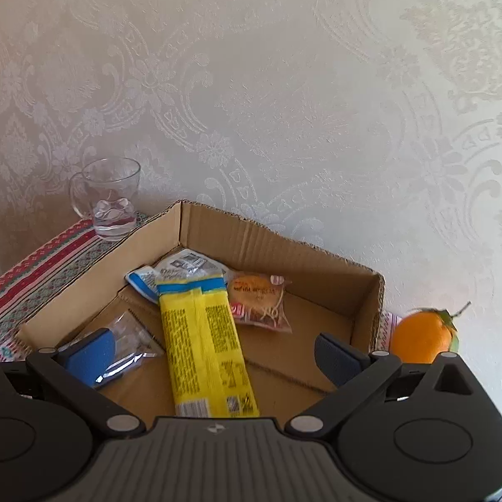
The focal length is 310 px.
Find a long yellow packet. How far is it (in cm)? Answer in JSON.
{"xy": [208, 373], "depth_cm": 24.9}
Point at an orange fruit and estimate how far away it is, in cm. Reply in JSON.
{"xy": [426, 333], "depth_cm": 26.3}
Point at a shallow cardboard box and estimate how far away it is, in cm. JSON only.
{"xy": [334, 295], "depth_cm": 32.7}
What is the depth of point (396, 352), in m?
0.285
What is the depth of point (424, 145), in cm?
24.8
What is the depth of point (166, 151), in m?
0.387
